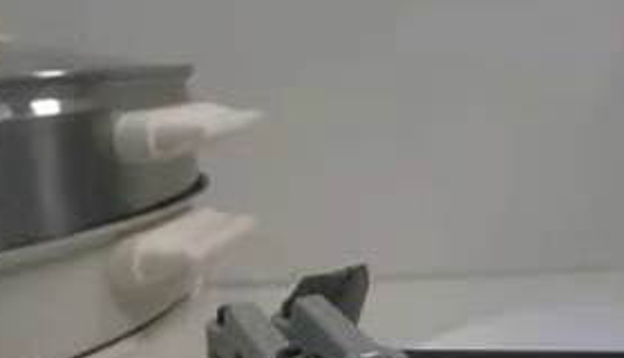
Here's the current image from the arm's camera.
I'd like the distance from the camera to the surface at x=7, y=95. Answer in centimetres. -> 33.8 centimetres or so.
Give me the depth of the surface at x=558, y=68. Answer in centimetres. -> That's 64.5 centimetres.
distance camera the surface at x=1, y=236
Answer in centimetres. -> Roughly 33.7 centimetres.
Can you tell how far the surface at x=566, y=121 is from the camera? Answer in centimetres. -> The surface at x=566, y=121 sits about 65.3 centimetres away.
